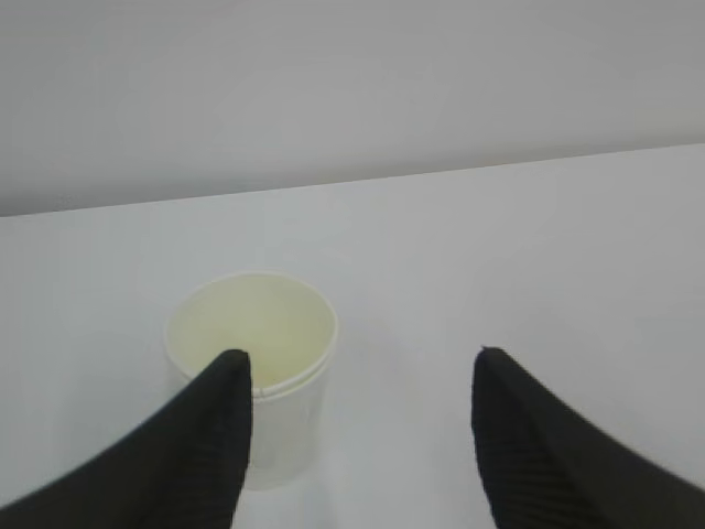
1. What distance separates the spot at pixel (x=290, y=228) from the camera (cm)?
43.6 cm or so.
2. Camera distance of the spot at pixel (x=403, y=490) (cm)?
Close to 26.0 cm.
3. Estimate depth: the spot at pixel (x=193, y=499). Report lengths in cm.
Close to 8.1 cm.
4. How far does the spot at pixel (x=42, y=295) lie from the point of view of this shot (cm)?
Approximately 36.5 cm.
